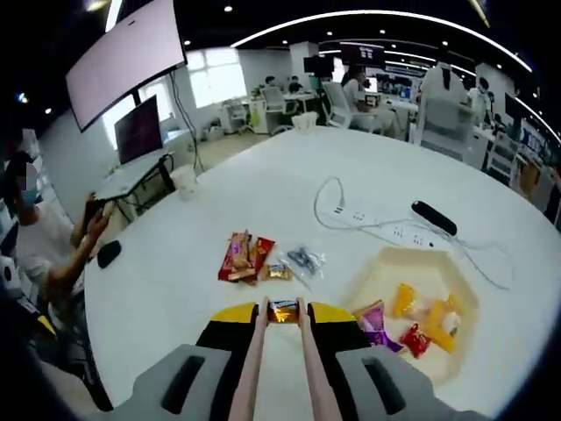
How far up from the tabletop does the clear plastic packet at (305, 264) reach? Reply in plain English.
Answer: It's 1.5 cm tall.
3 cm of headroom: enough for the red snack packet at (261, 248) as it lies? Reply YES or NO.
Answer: YES
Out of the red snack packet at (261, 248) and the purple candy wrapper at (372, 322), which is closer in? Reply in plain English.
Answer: Closer: the purple candy wrapper
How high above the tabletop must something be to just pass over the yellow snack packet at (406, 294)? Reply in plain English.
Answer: It reaches 2.0 cm.
